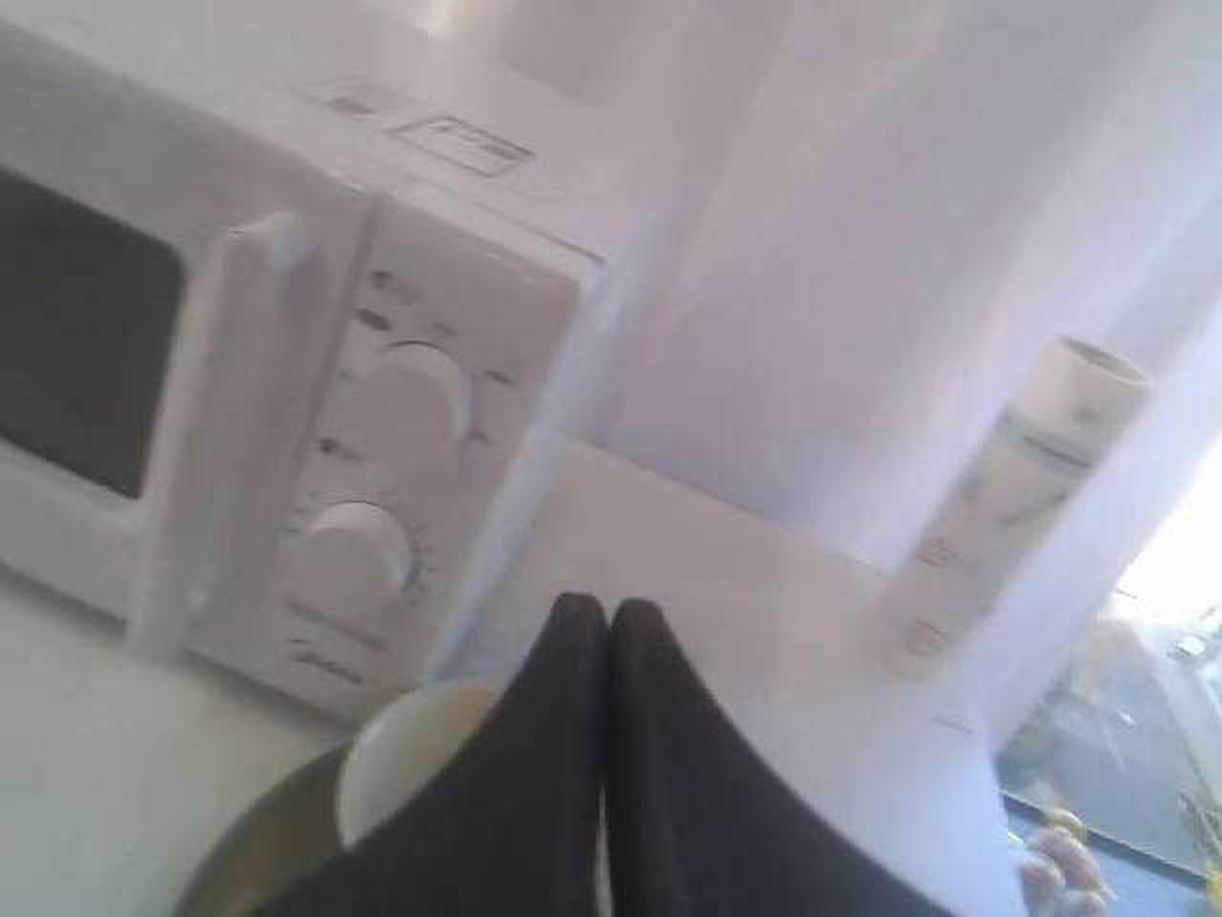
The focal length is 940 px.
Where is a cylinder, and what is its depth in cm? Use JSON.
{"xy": [1012, 488], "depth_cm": 61.2}
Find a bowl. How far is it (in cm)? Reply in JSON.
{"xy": [411, 755], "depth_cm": 42.6}
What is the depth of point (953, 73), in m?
0.675
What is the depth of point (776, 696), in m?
0.617
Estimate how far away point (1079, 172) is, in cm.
68.4
